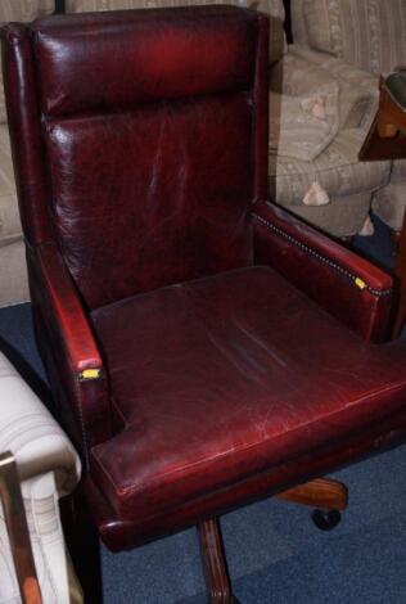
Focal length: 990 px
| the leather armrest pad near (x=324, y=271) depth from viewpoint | 2.14 meters |
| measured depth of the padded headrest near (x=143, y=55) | 2.07 meters |
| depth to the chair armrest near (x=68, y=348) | 1.81 meters |
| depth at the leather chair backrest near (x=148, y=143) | 2.15 meters |
